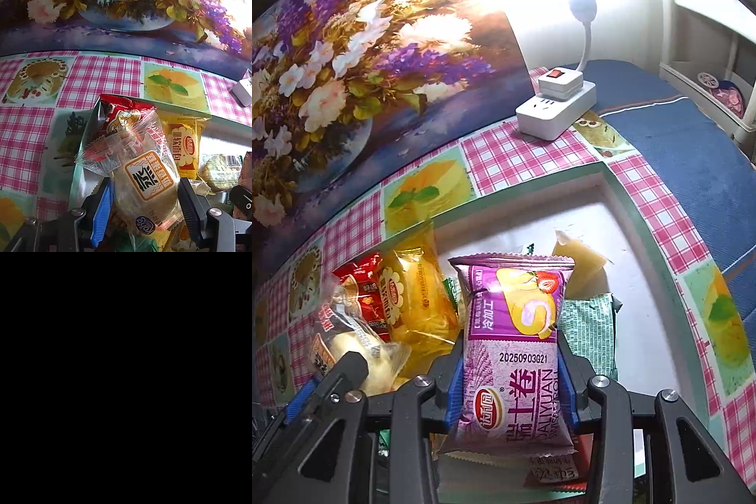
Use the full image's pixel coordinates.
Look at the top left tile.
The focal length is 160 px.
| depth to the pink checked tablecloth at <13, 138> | 19.5 centimetres. |
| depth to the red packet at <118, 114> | 16.8 centimetres. |
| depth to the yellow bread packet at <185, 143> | 15.8 centimetres. |
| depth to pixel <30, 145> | 19.4 centimetres. |
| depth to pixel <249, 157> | 12.8 centimetres. |
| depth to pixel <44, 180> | 17.4 centimetres. |
